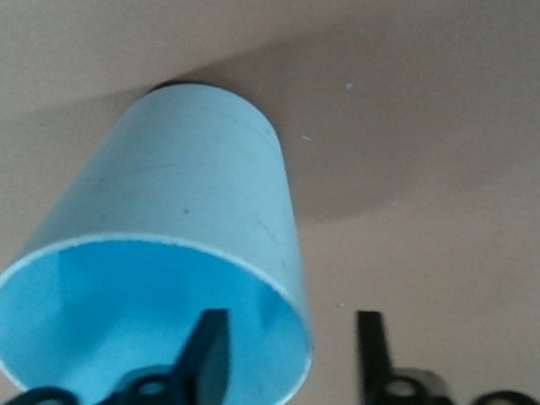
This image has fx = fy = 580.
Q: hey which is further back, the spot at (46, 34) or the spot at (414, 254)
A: The spot at (414, 254)
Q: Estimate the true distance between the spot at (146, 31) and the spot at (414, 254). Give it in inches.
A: 5.4 in
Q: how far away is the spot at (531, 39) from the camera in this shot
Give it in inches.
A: 6.8 in
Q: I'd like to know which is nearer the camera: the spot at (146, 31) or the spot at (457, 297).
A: The spot at (146, 31)
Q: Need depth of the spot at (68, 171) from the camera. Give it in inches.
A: 8.5 in
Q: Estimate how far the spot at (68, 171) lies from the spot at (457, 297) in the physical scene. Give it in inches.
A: 6.7 in
